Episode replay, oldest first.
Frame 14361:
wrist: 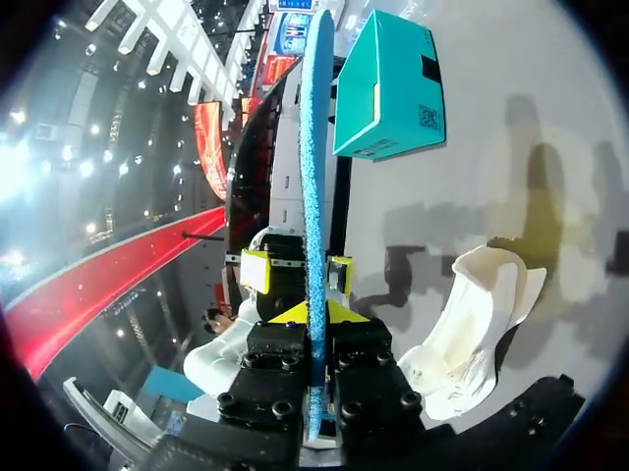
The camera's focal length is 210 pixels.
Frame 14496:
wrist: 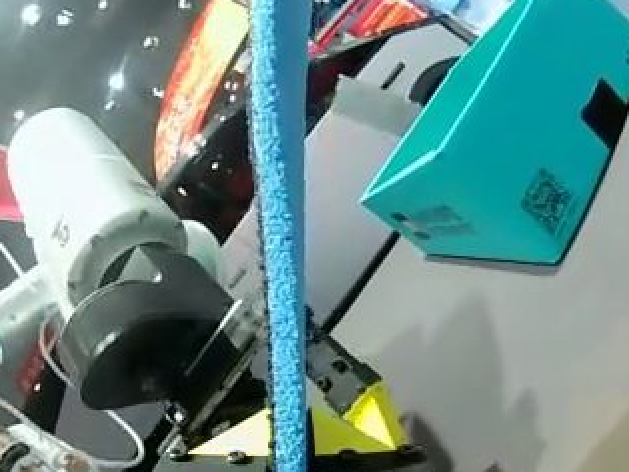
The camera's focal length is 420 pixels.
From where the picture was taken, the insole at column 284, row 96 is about 70mm away.
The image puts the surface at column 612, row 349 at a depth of 202mm.
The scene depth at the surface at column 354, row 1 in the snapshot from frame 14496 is 6997mm.
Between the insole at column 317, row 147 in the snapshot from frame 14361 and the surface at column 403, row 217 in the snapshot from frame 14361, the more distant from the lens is the surface at column 403, row 217 in the snapshot from frame 14361.
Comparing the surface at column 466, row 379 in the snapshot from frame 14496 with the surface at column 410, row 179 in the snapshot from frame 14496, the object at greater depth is the surface at column 410, row 179 in the snapshot from frame 14496.
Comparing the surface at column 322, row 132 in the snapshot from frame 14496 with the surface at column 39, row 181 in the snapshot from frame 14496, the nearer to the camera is the surface at column 39, row 181 in the snapshot from frame 14496.
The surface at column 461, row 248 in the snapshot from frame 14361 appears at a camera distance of 275mm.
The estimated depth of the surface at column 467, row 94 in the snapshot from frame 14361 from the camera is 225mm.
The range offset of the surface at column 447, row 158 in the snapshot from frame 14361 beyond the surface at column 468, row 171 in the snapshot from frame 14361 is 50mm.
